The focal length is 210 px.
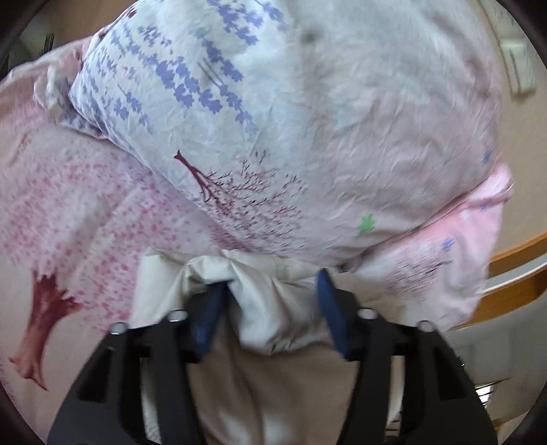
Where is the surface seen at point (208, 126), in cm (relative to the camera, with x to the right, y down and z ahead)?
(-3.7, -5.9, 11.2)

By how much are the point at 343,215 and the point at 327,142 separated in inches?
2.85

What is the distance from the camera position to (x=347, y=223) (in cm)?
18.1

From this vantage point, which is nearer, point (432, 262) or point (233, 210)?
point (233, 210)

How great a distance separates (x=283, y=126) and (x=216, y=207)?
76mm

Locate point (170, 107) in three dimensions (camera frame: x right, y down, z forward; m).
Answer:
(-0.060, -0.071, 0.101)

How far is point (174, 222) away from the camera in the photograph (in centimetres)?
19.8

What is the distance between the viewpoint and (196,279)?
0.343ft

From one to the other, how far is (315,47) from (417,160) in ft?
0.43

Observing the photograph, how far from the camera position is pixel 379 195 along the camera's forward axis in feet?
0.55

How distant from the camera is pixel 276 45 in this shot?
7.9cm

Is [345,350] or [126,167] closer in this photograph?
[345,350]

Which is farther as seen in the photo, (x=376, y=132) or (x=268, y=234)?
(x=268, y=234)

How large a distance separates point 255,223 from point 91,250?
0.15m

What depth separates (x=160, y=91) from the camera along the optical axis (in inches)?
3.73

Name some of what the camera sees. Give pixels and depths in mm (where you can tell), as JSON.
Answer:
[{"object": "cream puffer jacket", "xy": [274, 308], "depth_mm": 98}, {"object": "pillows", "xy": [308, 137], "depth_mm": 120}, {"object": "bed", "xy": [68, 212]}]

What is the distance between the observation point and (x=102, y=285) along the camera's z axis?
13.5cm

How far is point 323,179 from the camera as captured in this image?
14.4 cm
